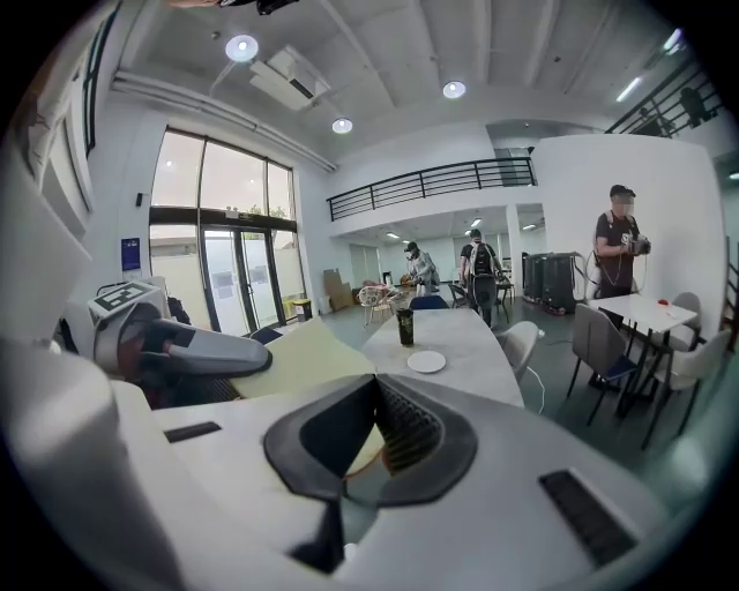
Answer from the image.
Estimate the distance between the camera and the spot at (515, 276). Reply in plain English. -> Maybe 11.7 ft.
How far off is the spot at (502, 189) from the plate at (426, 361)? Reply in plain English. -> It's about 15.5 ft.
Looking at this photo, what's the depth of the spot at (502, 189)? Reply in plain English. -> Depth: 10.7 ft.
